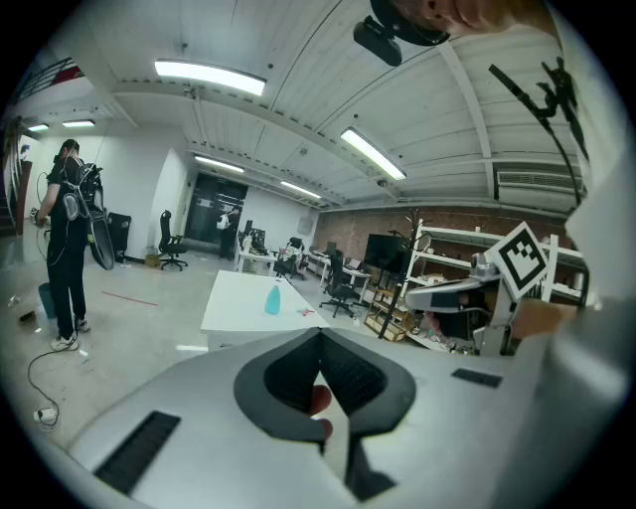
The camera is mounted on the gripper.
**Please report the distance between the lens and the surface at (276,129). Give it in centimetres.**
The camera is 218.4 cm from the surface at (276,129).

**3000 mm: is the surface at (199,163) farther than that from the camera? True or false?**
True.

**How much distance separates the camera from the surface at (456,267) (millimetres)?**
It's 2081 mm away.

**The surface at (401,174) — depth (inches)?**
Roughly 79.1 in from the viewpoint.

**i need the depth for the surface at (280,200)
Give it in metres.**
Around 5.522 m.

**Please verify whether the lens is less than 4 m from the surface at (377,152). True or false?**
True.

